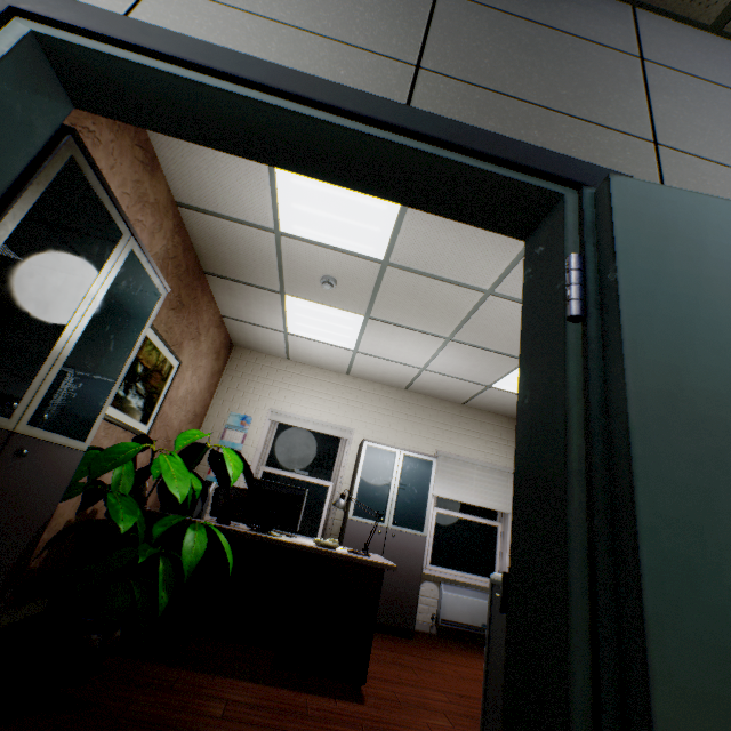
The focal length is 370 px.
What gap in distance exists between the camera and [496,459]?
5.96 m

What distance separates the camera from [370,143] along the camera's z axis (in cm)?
102

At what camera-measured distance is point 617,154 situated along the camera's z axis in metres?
1.14

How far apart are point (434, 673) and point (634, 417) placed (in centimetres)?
394

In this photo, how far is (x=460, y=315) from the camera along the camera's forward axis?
3.83 m

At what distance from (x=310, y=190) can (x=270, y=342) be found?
308 centimetres

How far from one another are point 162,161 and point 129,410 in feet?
6.94

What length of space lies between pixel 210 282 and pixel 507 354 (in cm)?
362

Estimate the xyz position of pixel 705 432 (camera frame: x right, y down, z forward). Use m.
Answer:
(0.64, 0.12, 0.68)

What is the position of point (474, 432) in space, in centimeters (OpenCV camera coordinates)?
(181, 111, 607)

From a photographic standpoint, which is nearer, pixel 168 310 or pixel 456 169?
pixel 456 169

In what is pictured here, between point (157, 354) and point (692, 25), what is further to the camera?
point (157, 354)

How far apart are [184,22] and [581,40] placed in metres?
1.38

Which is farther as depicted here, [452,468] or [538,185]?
[452,468]

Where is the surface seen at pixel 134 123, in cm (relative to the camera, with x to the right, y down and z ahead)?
(-71, -74, 112)

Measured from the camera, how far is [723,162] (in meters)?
1.22

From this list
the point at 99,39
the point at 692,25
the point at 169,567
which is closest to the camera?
the point at 99,39

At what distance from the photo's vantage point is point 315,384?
19.5 ft

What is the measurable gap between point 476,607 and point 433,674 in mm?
1883

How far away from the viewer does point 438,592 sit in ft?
16.8

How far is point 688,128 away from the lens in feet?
4.14

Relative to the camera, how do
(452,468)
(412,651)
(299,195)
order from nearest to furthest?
(299,195) < (412,651) < (452,468)

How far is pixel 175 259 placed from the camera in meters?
3.43
